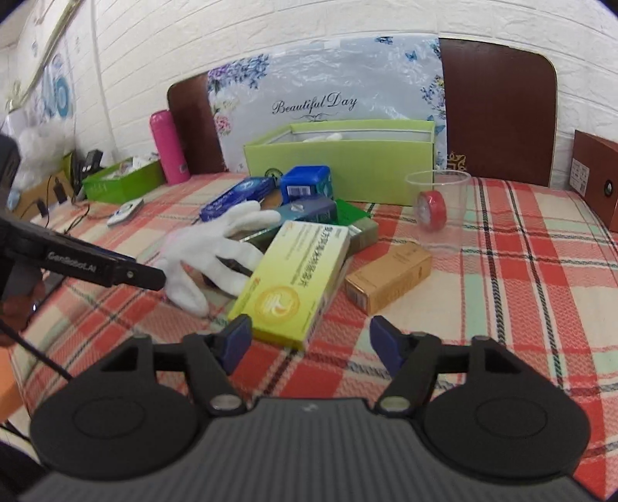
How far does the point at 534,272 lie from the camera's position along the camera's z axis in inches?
8.90

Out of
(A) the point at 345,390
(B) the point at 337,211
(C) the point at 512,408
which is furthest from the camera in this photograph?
(B) the point at 337,211

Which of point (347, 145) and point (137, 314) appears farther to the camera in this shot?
point (347, 145)

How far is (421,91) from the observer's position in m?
0.40

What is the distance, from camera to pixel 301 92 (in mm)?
487

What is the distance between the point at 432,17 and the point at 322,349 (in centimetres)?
52.8

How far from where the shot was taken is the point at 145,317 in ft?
0.83

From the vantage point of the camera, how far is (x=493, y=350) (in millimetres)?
73

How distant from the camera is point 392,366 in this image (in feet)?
0.33

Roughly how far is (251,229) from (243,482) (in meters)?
0.26

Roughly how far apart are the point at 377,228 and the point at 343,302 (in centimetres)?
10.1

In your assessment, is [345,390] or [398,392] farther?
[345,390]

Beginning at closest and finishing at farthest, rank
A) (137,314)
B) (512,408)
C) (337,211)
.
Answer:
(512,408)
(137,314)
(337,211)

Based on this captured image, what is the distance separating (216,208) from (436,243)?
0.902ft

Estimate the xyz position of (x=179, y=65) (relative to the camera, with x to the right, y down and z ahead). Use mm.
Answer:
(-332, -472, 567)

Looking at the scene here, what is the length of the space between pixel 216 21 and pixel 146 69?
28.9 centimetres

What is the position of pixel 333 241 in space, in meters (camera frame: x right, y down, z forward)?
(0.021, -0.007, 0.253)

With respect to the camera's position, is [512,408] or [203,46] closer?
[512,408]

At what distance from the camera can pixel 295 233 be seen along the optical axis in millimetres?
270

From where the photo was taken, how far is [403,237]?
314 mm

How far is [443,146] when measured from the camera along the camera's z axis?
44.0 centimetres

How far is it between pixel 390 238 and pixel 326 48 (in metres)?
0.37

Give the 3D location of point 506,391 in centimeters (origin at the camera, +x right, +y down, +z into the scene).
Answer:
(4.8, 3.4, 5.1)
